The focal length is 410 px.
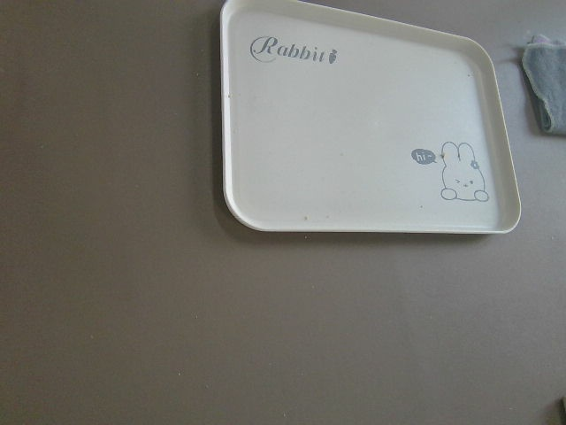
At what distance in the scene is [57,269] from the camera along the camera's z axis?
279 mm

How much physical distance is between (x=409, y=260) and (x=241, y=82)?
0.219 metres

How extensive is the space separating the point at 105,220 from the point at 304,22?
0.262 meters

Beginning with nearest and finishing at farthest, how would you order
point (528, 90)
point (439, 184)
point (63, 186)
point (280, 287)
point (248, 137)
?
1. point (63, 186)
2. point (280, 287)
3. point (248, 137)
4. point (439, 184)
5. point (528, 90)

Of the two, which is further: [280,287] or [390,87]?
[390,87]

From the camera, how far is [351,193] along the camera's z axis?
370 millimetres

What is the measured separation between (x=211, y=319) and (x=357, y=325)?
12.2cm

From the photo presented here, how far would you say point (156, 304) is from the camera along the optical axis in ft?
0.966

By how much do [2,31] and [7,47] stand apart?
0.045 ft

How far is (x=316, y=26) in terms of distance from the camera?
1.318ft

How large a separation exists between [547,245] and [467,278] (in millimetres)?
119

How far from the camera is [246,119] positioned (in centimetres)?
35.3

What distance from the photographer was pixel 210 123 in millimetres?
342

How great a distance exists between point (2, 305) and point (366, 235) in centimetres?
27.8

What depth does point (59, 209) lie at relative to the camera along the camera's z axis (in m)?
0.288

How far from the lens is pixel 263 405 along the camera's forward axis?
11.89 inches

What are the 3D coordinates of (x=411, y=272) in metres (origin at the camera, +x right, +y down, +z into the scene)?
(0.116, 0.052, 0.372)

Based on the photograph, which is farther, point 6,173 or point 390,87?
point 390,87

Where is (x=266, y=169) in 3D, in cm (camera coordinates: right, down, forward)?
(-1.4, -3.8, 34.8)

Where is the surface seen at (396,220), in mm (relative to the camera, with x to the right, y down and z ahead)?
(104, 6, 379)

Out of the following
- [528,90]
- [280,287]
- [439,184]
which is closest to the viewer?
[280,287]

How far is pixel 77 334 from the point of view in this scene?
27.4cm

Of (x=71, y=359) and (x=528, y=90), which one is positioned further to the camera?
(x=528, y=90)
